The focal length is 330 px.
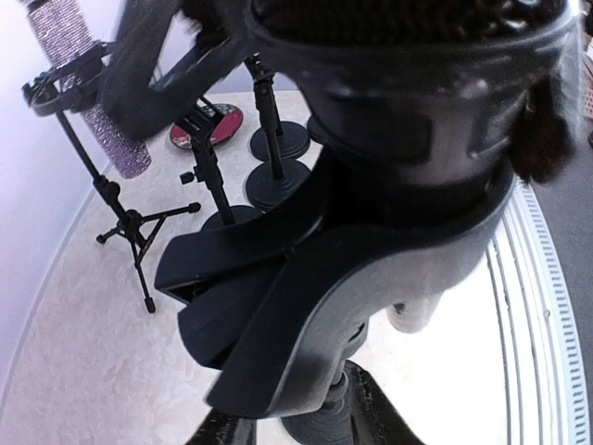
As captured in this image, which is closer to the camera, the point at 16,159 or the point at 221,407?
the point at 221,407

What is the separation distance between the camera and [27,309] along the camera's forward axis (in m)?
0.420

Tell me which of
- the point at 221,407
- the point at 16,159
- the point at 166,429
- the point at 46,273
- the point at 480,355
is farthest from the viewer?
the point at 46,273

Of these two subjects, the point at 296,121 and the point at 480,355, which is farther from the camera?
the point at 296,121

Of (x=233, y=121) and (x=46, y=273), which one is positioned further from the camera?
(x=233, y=121)

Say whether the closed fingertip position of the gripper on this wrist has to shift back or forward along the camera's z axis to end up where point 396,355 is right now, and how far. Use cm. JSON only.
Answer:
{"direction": "forward", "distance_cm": 25.8}

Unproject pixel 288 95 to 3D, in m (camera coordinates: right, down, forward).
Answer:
(-0.021, -0.294, 0.714)

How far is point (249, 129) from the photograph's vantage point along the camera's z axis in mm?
643

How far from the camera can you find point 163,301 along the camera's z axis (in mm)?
420

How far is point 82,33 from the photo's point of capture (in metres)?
0.184

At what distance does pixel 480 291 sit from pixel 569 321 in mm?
153

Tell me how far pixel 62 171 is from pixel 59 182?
22mm

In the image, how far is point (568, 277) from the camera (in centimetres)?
37.3

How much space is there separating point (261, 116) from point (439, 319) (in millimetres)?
350

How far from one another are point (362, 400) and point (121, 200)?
0.596 meters

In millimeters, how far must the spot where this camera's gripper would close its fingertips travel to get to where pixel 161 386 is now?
339

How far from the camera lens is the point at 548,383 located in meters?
0.292

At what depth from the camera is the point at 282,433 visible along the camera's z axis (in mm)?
309

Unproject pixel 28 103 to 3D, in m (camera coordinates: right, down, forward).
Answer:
(-0.248, -0.110, 0.215)

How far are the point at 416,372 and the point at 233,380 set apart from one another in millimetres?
336

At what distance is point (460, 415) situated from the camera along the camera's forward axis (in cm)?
29.6

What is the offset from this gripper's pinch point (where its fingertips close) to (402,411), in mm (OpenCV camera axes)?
(115, 158, 217)

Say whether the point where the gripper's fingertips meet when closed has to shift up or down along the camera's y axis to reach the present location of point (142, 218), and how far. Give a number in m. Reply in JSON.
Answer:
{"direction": "up", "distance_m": 0.058}

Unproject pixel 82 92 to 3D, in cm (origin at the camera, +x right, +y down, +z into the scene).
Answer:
(-15.4, -9.4, 18.6)

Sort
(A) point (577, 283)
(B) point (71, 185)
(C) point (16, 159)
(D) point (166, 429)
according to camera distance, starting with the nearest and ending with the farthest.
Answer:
(D) point (166, 429) < (A) point (577, 283) < (C) point (16, 159) < (B) point (71, 185)

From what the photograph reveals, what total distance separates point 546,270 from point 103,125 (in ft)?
1.897

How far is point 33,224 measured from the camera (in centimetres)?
44.4
